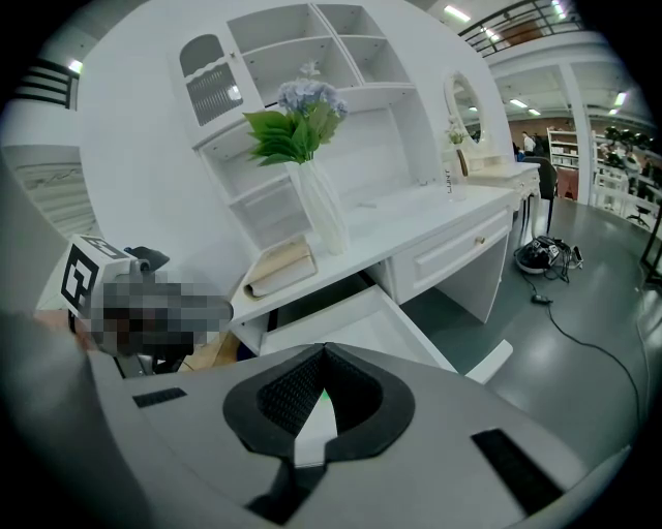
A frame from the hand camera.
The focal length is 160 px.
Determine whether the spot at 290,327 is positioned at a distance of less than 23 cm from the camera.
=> no
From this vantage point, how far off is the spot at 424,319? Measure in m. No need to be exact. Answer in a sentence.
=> Measured from the camera, the spot at 424,319 is 0.89 m away.
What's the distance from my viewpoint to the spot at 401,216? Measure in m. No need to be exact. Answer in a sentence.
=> Relative to the camera, the spot at 401,216 sits at a depth of 0.43 m.
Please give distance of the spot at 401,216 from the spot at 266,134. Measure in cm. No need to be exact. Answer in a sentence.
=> The spot at 266,134 lies at a distance from the spot at 401,216 of about 40 cm.
